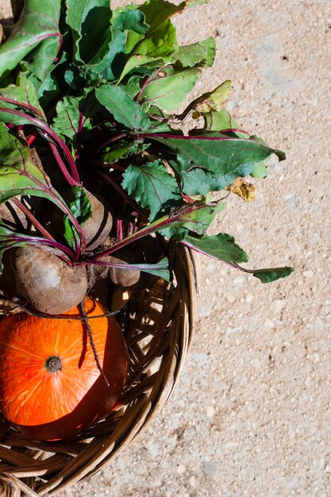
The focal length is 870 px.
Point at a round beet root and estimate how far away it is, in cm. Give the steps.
Position in the image: (48, 280)
Edges: (13, 257), (80, 301)
Apparent span = sqrt((80 - 13)**2 + (301 - 257)**2) = 80 px
Real span ~ 8.9 cm
Depth = focal length * real span / apparent span = 870 * 8.9 / 80 = 96.8 cm
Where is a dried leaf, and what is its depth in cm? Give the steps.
Position in the image: (213, 99)
Edges: (192, 116), (232, 86)
Apparent span = sqrt((232 - 192)**2 + (116 - 86)**2) = 50 px
Real span ~ 5.8 cm
Depth = focal length * real span / apparent span = 870 * 5.8 / 50 = 100.9 cm
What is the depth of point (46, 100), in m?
0.966
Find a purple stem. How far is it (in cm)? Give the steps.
Position in the image: (146, 231)
Edges: (93, 258), (206, 204)
Apparent span = sqrt((206 - 93)**2 + (258 - 204)**2) = 125 px
Real span ~ 13.7 cm
Depth = focal length * real span / apparent span = 870 * 13.7 / 125 = 95.4 cm
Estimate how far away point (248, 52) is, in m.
1.314
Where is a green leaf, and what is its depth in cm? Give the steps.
Position in the image: (213, 159)
Edges: (144, 135), (283, 157)
Apparent span = sqrt((283 - 144)**2 + (157 - 135)**2) = 141 px
Real span ~ 15.4 cm
Depth = focal length * real span / apparent span = 870 * 15.4 / 141 = 95.0 cm
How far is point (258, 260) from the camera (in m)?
1.276
